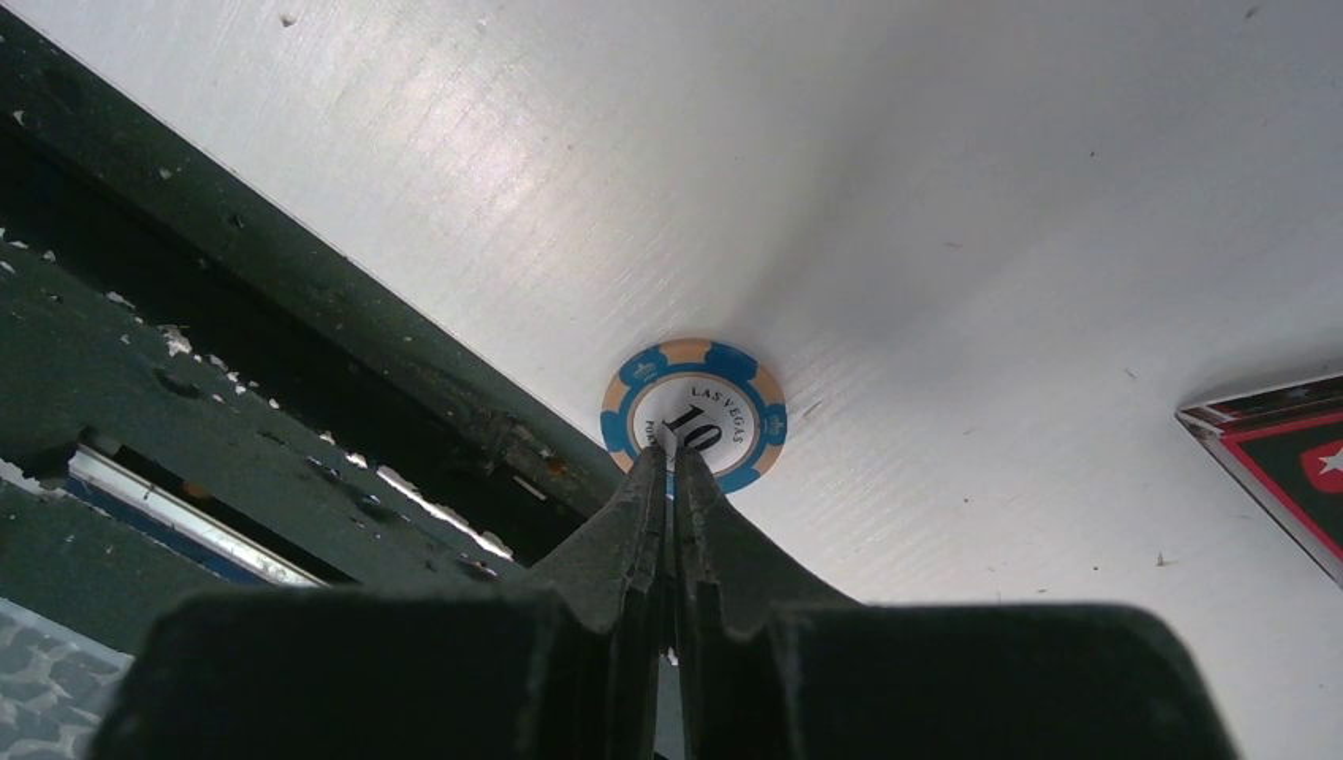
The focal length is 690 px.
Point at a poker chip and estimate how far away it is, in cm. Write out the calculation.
Pixel: (692, 395)
Endpoints: (607, 391), (786, 431)
Span in the image = sqrt((786 - 607)^2 + (431 - 391)^2) = 183 px
Real span ≈ 3.9 cm
Depth = focal length * real span / span in the image = 690 * 3.9 / 183 = 14.7 cm
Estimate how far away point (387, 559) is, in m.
0.178
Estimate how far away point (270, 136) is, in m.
0.123
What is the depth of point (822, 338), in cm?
13.7
